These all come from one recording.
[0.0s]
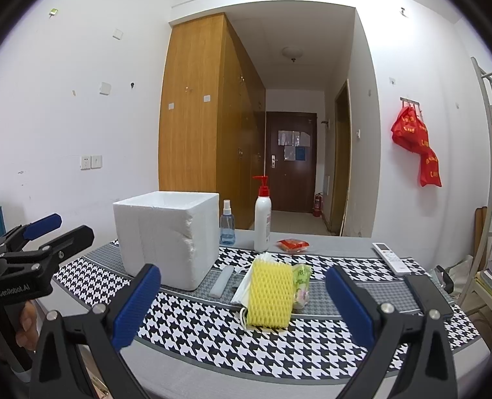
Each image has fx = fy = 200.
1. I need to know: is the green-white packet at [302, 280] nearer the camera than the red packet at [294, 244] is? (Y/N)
Y.
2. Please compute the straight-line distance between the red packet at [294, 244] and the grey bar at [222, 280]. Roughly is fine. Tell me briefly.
~23 cm
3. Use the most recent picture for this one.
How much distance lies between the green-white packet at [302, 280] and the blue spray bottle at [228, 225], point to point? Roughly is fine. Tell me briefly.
Roughly 31 cm in a straight line.
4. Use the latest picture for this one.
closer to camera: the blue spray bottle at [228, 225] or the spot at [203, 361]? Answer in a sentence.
The spot at [203, 361] is the nearer one.
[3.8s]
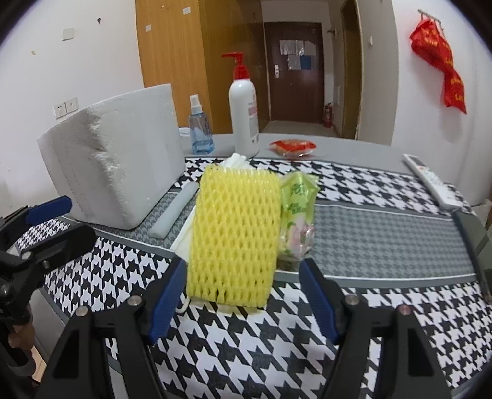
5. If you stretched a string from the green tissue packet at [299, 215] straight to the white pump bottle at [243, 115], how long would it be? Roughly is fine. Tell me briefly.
Close to 23 cm.
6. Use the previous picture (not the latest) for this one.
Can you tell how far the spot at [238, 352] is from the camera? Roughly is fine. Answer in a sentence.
Its depth is about 20 cm.
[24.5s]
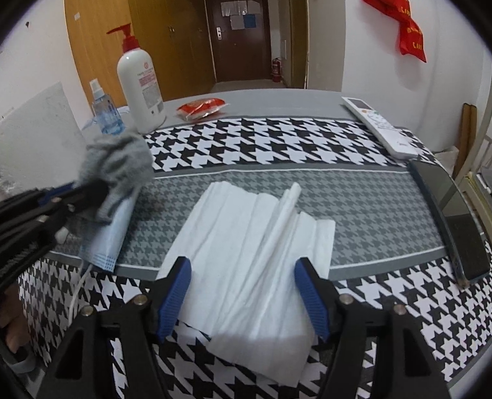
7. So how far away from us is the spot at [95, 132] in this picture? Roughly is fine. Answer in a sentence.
I'd say 36 cm.
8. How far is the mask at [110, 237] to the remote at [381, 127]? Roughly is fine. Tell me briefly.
Around 34 cm.
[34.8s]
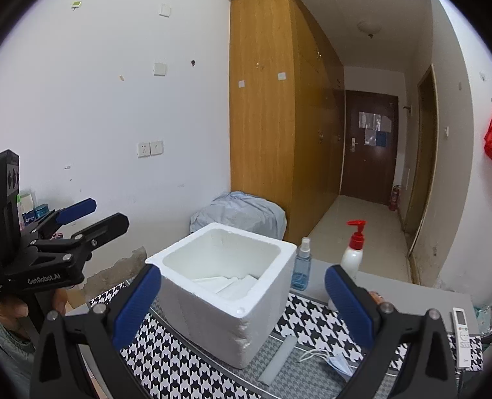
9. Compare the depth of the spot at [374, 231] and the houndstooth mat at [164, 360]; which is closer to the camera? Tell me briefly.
The houndstooth mat at [164, 360], by the look of it.
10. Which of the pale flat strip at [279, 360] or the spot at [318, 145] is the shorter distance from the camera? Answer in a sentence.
It looks like the pale flat strip at [279, 360] is nearer.
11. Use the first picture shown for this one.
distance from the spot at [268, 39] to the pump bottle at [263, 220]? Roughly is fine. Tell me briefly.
247 cm
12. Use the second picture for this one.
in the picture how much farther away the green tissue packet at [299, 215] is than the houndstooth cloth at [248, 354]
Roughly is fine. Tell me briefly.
Around 5 cm deeper.
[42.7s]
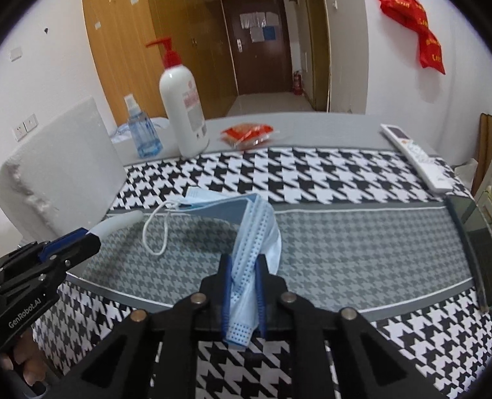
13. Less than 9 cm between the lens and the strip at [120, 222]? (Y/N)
N.
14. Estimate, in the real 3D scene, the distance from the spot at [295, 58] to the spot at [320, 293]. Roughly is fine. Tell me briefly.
About 380 cm apart.
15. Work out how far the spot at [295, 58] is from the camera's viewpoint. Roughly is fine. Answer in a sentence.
It's 281 cm away.
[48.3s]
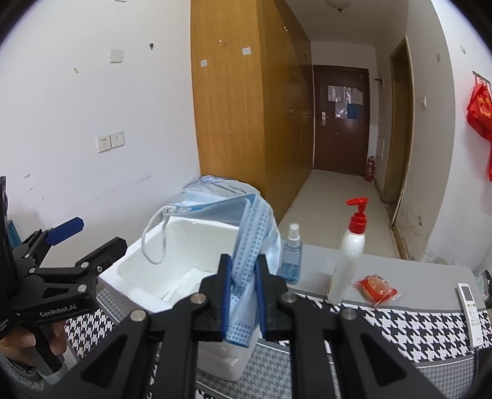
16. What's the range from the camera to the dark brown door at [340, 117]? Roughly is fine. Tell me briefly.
308 cm, roughly.
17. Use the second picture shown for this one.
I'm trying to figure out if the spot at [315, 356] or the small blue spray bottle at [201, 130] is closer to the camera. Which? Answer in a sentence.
The spot at [315, 356] is in front.
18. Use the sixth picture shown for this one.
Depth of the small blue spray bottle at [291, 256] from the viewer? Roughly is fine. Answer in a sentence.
I'd say 35 cm.
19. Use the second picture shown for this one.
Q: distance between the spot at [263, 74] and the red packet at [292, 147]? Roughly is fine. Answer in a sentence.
That's roughly 338 cm.
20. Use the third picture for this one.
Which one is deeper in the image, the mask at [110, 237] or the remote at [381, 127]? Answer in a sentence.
The remote, it's more distant.
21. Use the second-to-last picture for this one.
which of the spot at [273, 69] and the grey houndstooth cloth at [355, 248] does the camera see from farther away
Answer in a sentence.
The spot at [273, 69] is further.
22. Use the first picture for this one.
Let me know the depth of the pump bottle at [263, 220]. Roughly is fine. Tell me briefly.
50 cm, roughly.
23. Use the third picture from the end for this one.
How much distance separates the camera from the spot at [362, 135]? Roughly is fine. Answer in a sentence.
It's about 305 cm away.
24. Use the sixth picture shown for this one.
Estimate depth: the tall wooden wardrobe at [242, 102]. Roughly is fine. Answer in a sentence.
The tall wooden wardrobe at [242, 102] sits about 126 cm away.
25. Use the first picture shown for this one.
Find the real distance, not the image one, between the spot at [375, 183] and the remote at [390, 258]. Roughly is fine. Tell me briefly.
Straight line: 109 cm.
